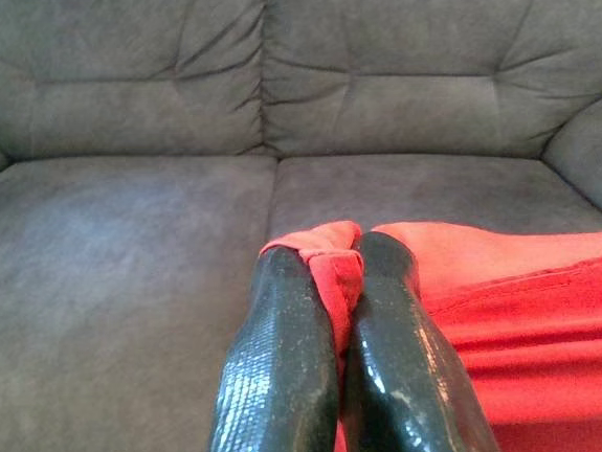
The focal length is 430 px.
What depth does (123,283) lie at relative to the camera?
0.46m

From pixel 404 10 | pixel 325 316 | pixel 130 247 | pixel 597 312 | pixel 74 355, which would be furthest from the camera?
pixel 404 10

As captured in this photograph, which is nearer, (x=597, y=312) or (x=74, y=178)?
(x=597, y=312)

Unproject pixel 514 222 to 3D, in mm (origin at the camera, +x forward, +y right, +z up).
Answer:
(548, 274, 4)

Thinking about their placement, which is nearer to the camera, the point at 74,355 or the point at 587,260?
the point at 587,260

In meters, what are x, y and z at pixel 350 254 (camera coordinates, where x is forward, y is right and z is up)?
(0.071, 0.008, -0.005)

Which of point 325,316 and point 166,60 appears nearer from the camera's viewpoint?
point 325,316

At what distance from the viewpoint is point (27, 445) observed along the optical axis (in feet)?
1.21

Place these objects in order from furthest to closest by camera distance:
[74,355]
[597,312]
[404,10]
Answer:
[404,10]
[74,355]
[597,312]

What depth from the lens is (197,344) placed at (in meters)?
0.42

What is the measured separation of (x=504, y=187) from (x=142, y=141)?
58.1 centimetres

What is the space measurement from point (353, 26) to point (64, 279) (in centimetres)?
54.4

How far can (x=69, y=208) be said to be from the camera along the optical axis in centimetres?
58.1

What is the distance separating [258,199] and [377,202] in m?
0.17

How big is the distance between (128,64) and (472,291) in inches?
28.56

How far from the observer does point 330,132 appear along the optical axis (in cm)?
72.4

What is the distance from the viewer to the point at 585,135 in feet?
2.20

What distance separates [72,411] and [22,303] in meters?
0.14

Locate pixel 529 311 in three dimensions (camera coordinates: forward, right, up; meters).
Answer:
(0.094, 0.050, -0.019)

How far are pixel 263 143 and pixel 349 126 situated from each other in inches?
6.13

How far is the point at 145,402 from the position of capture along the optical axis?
1.259 ft

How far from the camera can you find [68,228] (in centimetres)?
54.1

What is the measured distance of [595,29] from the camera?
2.124ft
